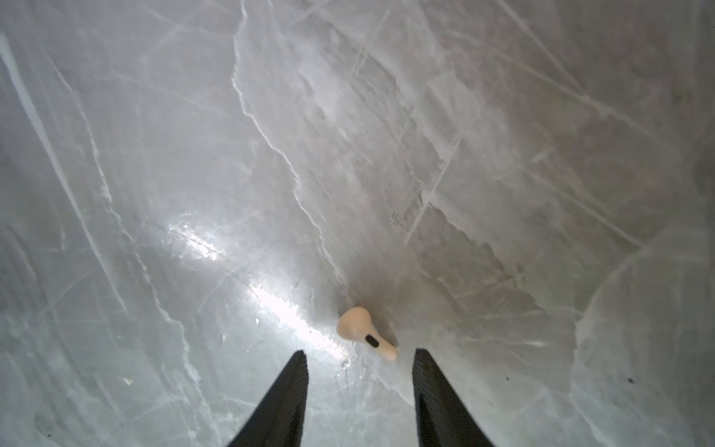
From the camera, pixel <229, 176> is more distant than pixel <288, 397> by 3.9 cm.
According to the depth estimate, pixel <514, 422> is 13.0 cm from the camera.
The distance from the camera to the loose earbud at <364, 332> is 11.9 cm.
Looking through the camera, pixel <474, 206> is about 11.5 cm away.
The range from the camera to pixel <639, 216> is 11.6 cm.
